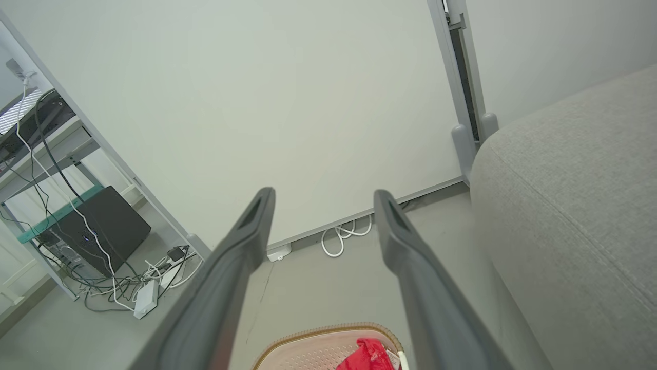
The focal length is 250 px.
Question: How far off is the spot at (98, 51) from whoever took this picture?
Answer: The spot at (98, 51) sits about 0.63 metres away.

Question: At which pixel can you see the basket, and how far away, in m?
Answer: (307, 352), 0.50 metres

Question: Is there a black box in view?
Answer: yes

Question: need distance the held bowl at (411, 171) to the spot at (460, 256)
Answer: I can't see the held bowl here.

